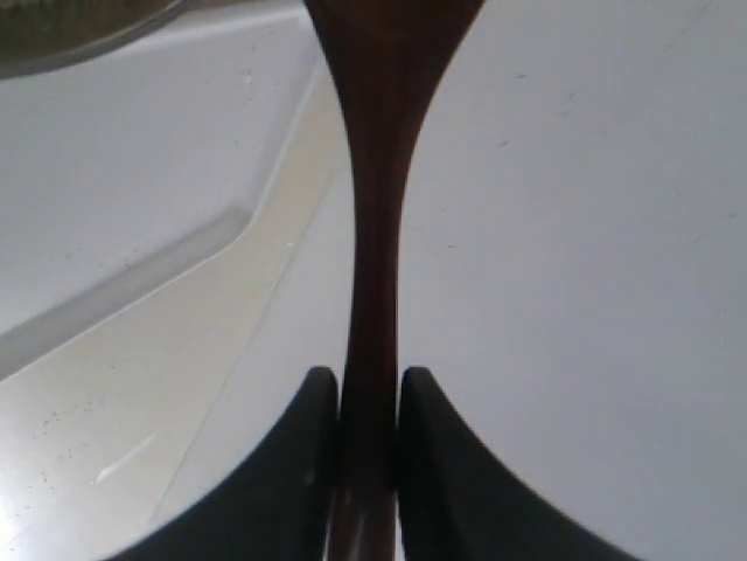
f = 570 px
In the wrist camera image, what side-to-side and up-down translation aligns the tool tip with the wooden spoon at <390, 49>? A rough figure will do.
4 millimeters right; 70 millimeters up
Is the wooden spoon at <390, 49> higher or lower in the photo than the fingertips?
higher
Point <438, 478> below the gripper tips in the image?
yes
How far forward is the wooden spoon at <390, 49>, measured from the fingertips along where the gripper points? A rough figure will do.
12 millimeters
